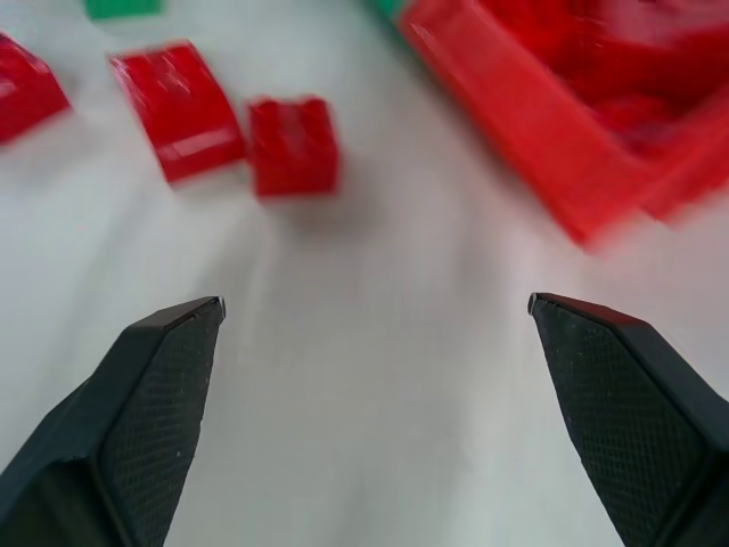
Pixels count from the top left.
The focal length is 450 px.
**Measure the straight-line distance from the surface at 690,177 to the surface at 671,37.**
6.6 centimeters

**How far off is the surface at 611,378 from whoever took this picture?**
7.4 centimeters

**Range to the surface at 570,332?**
8.8 centimeters

